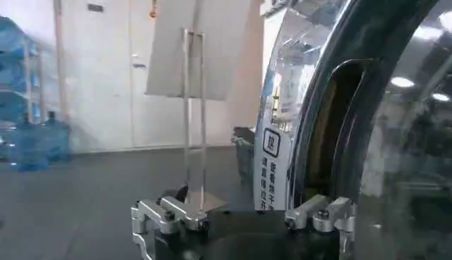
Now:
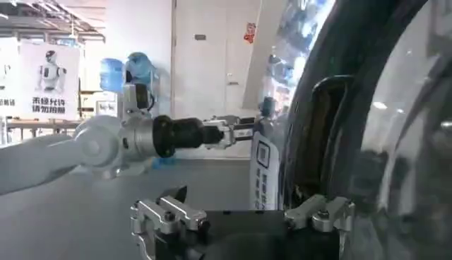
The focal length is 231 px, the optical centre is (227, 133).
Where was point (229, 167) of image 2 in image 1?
[140, 159]
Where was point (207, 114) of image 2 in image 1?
[112, 100]
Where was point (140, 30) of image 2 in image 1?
out of view
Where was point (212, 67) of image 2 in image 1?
[113, 45]
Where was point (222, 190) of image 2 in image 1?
[130, 186]
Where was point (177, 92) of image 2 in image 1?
[68, 73]
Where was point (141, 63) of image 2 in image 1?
[6, 30]
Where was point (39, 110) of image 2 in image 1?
out of view
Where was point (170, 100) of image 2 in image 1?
[58, 83]
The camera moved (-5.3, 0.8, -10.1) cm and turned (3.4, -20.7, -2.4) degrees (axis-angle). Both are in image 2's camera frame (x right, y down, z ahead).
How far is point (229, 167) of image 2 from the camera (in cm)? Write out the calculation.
Same point in image 1: (140, 159)
Lens distortion: small
With the camera's turn undone = (140, 159) rotated by (-3.4, 20.7, 2.4) degrees = (226, 169)
Parallax in x = 226 − 229 = -3 px, too small to triangulate
Estimated depth ≈ 293.2 cm
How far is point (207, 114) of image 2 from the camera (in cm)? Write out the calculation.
Same point in image 1: (112, 100)
Lens distortion: small
With the camera's turn undone = (112, 100) rotated by (-3.4, 20.7, 2.4) degrees = (205, 114)
Parallax in x = 205 − 207 = -2 px, too small to triangulate
Estimated depth ≈ 323.5 cm
